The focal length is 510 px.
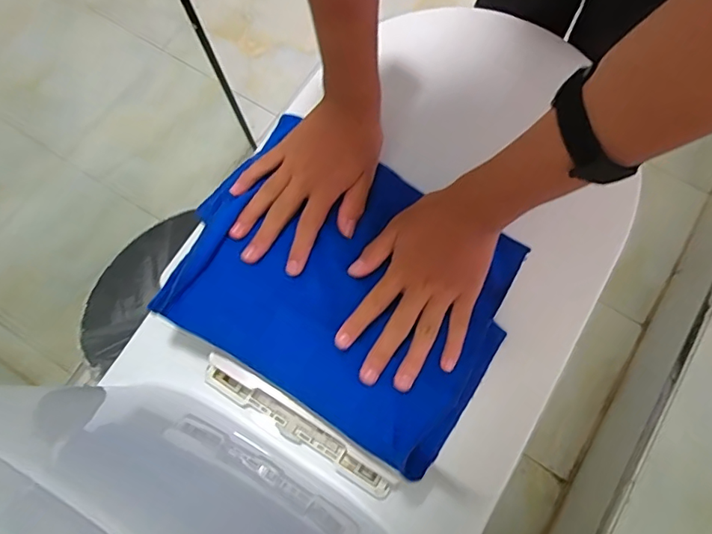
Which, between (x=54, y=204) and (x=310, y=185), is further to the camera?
(x=54, y=204)

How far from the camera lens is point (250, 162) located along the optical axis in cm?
48.6

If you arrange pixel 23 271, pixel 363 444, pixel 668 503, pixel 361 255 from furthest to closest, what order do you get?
pixel 23 271 → pixel 668 503 → pixel 361 255 → pixel 363 444

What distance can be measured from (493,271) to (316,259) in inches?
6.21

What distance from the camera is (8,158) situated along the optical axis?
108.1 cm

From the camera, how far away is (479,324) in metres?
0.434

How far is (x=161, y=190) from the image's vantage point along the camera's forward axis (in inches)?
38.35

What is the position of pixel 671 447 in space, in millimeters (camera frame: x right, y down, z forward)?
(431, 247, 676)

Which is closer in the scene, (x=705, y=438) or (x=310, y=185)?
(x=310, y=185)

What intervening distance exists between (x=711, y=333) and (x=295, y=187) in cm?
63.8

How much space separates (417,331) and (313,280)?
0.336 ft

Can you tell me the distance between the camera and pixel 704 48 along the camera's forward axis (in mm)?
238

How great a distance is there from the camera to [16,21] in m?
1.212

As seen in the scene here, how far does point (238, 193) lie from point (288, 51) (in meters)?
0.728

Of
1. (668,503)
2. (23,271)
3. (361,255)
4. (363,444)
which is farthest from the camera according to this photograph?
(23,271)

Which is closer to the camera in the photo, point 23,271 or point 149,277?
point 149,277

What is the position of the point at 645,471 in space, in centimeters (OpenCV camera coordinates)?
(39.0, 27.6, 66.9)

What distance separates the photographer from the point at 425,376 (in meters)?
0.423

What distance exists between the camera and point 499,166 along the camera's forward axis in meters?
0.379

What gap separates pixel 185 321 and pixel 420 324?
0.207 metres

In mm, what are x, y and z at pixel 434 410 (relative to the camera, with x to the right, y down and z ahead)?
(65, 119, 417)

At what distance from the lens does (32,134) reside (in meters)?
1.123

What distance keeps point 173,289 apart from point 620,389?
736 mm
